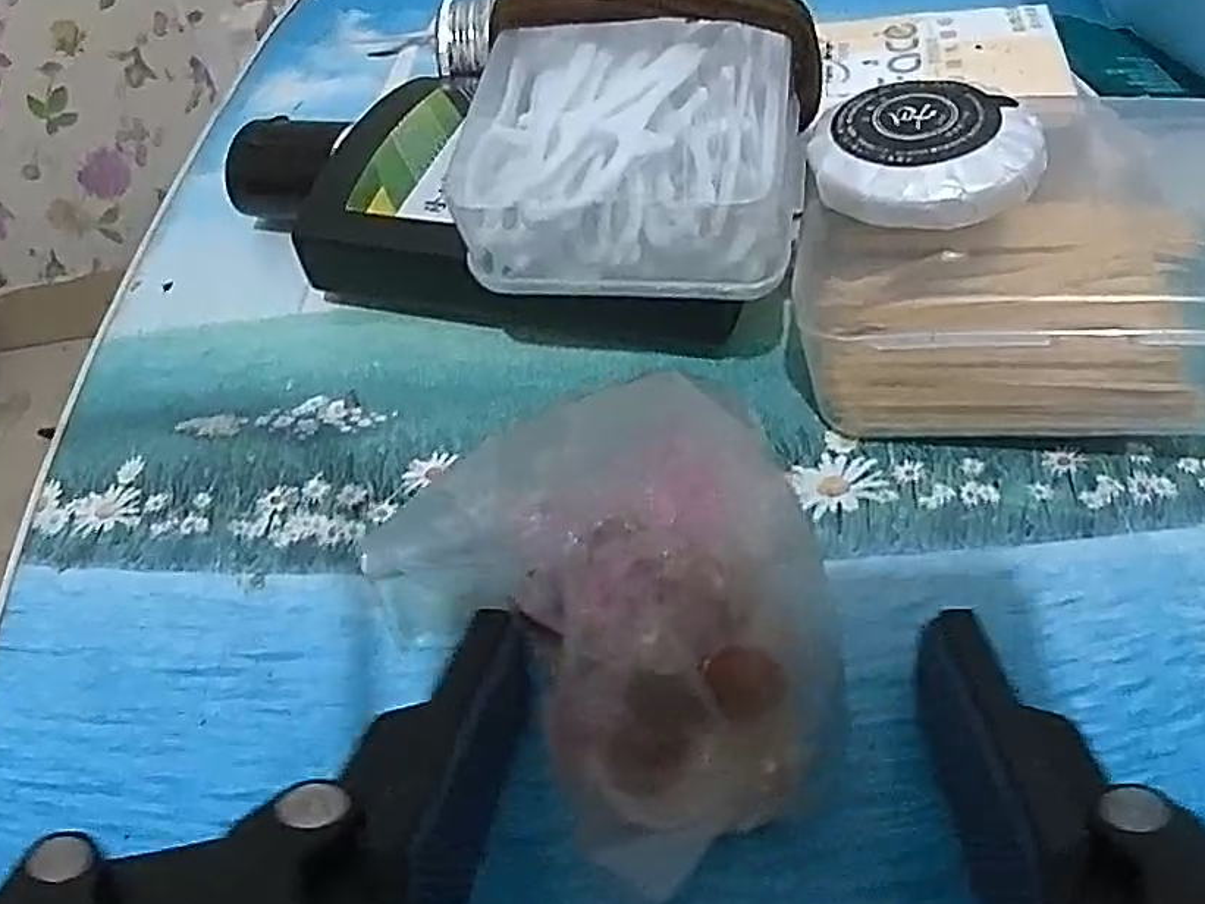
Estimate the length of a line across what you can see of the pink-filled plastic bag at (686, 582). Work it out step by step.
Actual size: about 4.4 cm
Edge pixels: (543, 700), (793, 494)
Size in pixels = sqrt((793 - 543)^2 + (700 - 494)^2) = 324 px
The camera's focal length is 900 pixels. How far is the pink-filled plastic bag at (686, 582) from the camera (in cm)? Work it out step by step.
Distance from the camera = focal length * actual size / size in pixels = 900 * 4.4 / 324 = 12.2 cm
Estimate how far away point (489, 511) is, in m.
0.124
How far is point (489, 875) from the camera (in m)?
0.107
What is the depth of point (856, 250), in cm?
13.5
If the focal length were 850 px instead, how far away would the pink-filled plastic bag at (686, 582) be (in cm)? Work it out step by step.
Distance from the camera = focal length * actual size / size in pixels = 850 * 4.4 / 324 = 11.5 cm
